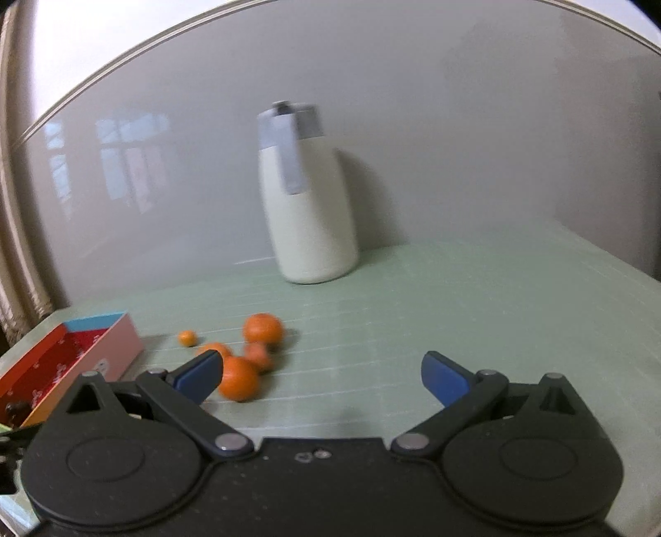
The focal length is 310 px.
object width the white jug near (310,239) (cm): 12
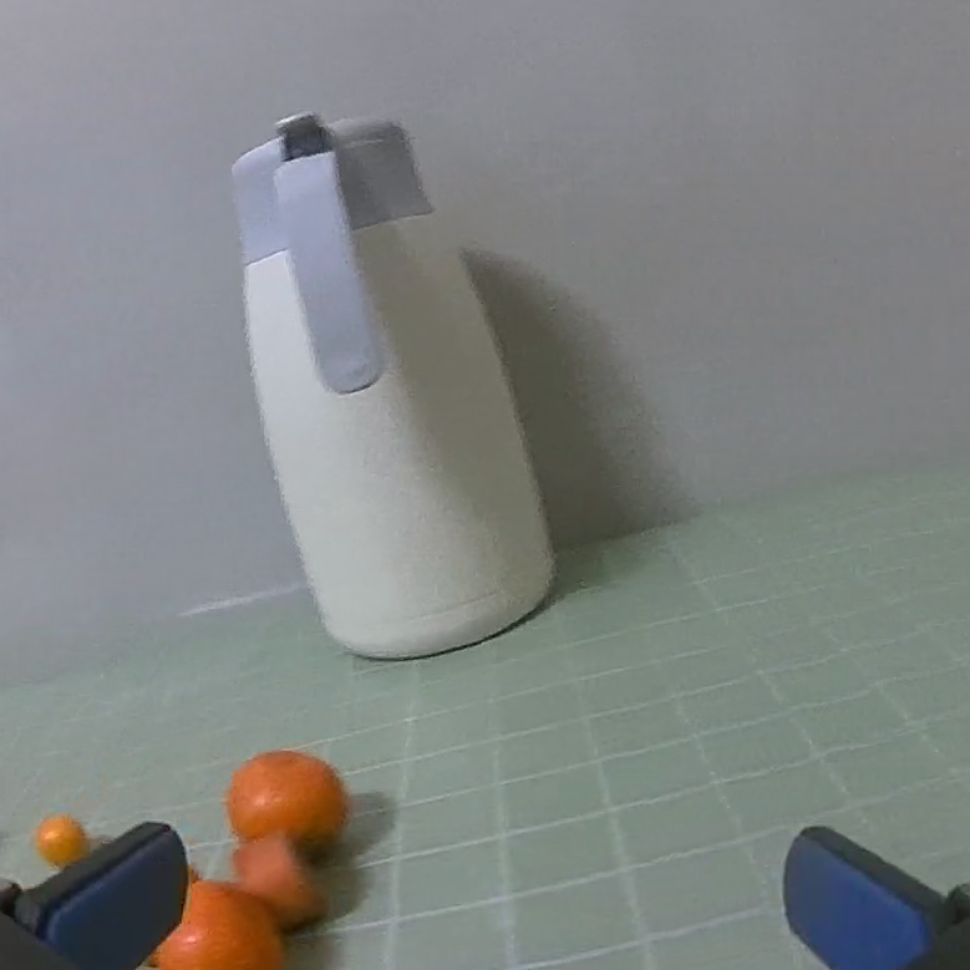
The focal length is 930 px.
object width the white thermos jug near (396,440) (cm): 12
